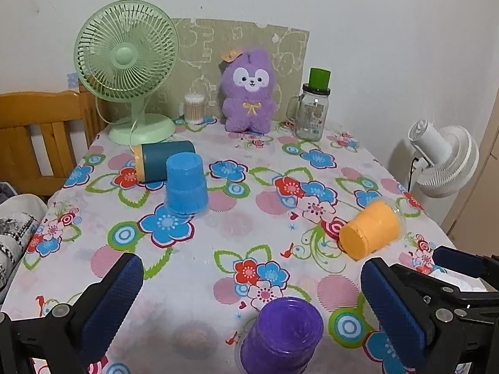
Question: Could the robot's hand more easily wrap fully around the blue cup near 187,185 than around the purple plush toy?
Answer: Yes

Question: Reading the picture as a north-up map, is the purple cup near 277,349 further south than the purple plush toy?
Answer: Yes

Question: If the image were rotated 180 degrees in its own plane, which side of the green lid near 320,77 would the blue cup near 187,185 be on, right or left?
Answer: Right

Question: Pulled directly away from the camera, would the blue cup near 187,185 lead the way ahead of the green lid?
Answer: No

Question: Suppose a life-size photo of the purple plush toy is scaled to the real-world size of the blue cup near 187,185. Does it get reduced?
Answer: Yes

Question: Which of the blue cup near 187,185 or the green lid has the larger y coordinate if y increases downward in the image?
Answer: The blue cup

